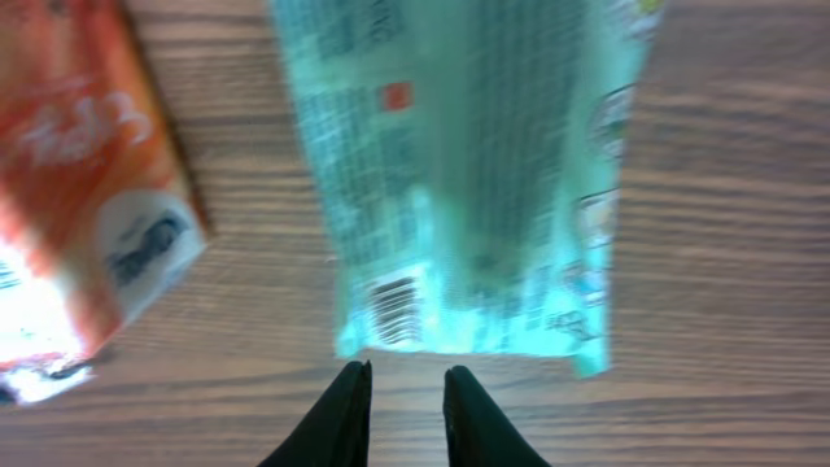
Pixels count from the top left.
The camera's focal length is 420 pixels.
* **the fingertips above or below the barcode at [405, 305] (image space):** Below
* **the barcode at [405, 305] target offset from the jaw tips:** Left 2 millimeters, up 9 millimeters, forward 19 millimeters
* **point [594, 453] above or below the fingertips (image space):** Below
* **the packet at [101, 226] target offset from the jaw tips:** Left 68 millimeters, up 34 millimeters, forward 12 millimeters
